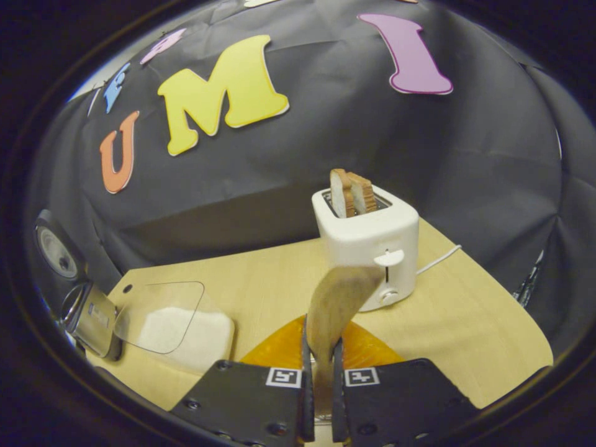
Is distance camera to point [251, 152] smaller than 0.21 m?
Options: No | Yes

No

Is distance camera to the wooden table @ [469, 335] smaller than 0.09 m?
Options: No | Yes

No

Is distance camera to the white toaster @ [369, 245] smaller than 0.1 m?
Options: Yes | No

No

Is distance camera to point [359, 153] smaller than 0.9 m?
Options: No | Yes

Yes

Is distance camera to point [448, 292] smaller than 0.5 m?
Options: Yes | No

Yes

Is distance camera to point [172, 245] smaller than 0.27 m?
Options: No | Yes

No

